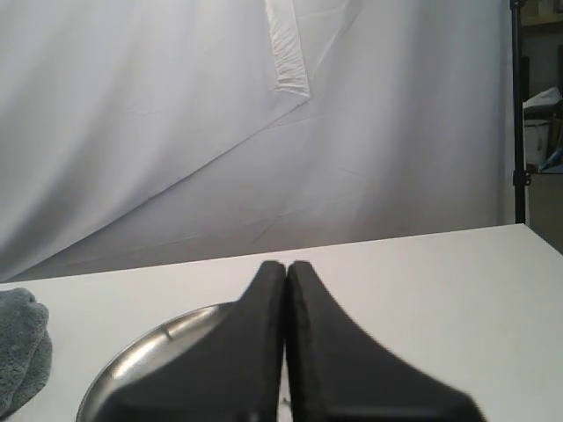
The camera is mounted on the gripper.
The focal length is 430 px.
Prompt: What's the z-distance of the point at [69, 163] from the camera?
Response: The camera is 1.155 meters from the point at [69, 163].

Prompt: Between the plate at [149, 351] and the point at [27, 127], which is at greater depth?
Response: The point at [27, 127] is further away.

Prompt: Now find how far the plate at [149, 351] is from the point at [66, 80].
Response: Estimated: 0.837 meters.

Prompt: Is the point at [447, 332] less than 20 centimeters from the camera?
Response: no

